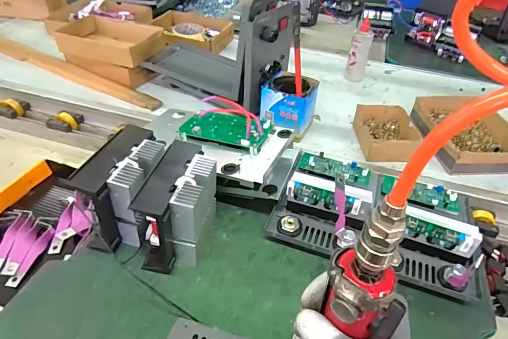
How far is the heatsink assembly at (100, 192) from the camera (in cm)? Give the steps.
Edges: (136, 126), (95, 247)
True span ≈ 18.0 cm
Span in pixels = √((136 − 95)² + (247 − 126)²) = 128 px
Focal length ≈ 350 px
Depth = focal length × true span ÷ span in pixels = 350 × 18.0 ÷ 128 = 49.2 cm
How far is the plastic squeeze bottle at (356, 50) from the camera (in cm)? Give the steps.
Edges: (367, 18), (352, 81)
True span ≈ 17.4 cm
Span in pixels = √((367 − 352)² + (81 − 18)²) = 65 px
Depth = focal length × true span ÷ span in pixels = 350 × 17.4 ÷ 65 = 93.7 cm
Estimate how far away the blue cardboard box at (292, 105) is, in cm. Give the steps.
Edges: (308, 77), (295, 137)
True span ≈ 12.9 cm
Span in pixels = √((308 − 295)² + (137 − 77)²) = 61 px
Depth = focal length × true span ÷ span in pixels = 350 × 12.9 ÷ 61 = 74.0 cm
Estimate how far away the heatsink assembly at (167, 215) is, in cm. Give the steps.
Edges: (194, 143), (147, 270)
True span ≈ 18.5 cm
Span in pixels = √((194 − 147)² + (270 − 143)²) = 135 px
Depth = focal length × true span ÷ span in pixels = 350 × 18.5 ÷ 135 = 48.0 cm
